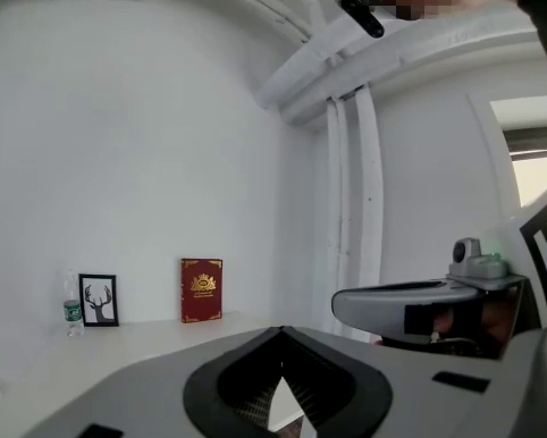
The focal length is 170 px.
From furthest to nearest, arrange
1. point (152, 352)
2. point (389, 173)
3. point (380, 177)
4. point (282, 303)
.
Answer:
point (282, 303) → point (389, 173) → point (380, 177) → point (152, 352)

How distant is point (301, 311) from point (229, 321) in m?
0.518

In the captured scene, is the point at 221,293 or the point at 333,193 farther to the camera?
the point at 333,193

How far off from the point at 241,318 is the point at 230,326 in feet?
0.300

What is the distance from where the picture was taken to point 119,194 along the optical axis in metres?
0.538

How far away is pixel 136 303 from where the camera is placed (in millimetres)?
519

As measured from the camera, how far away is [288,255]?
3.208ft

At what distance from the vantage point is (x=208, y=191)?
756 mm

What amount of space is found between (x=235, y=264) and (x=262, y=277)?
170mm

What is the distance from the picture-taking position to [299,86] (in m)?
0.905

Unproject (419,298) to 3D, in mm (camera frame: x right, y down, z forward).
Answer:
(78, 40, 68)

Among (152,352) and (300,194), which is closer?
(152,352)

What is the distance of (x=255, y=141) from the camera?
0.937 metres

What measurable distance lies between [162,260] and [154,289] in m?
0.126

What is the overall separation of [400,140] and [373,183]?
36.1 cm

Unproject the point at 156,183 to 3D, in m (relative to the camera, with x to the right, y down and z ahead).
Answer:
(-0.482, -0.157, 0.628)

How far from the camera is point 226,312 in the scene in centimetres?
72.4

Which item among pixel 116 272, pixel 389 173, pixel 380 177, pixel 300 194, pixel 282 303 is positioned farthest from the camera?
pixel 300 194

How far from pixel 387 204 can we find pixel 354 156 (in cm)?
28.6

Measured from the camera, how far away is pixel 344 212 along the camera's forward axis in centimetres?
73.9

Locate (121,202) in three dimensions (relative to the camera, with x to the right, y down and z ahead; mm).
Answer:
(-586, -79, 542)

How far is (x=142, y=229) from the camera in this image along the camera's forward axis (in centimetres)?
57.9

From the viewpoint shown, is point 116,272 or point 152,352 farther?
point 116,272
